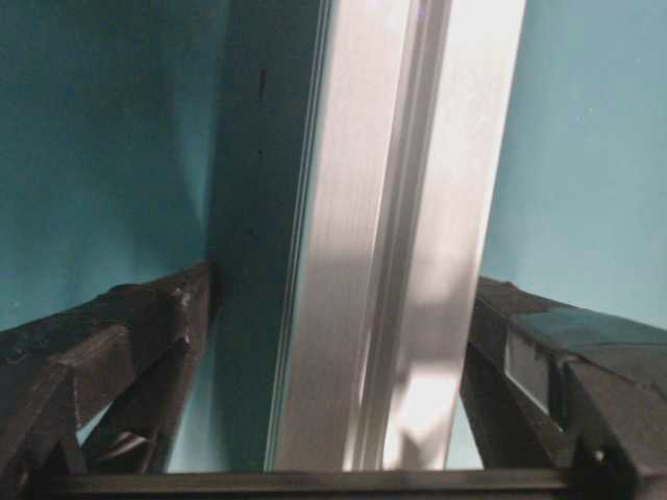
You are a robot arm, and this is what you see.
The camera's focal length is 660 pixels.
<question>In this picture, how far from the camera is the spot at (339,108), in metres?</question>
<answer>Around 0.108 m.</answer>
<question>Which is nearest the camera out of the spot at (392,126) and the spot at (34,104)?</question>
<answer>The spot at (392,126).</answer>
<question>Estimate how far from the lens the spot at (634,285) is. [metres]</question>
<answer>Around 0.167 m.</answer>
<question>Given the spot at (378,19) and the spot at (172,153), return the one farther from the camera.</question>
<answer>The spot at (172,153).</answer>
<question>Please tell me the depth of the spot at (24,202) as seen from the camera. [metres]</question>
<answer>Around 0.150 m.</answer>
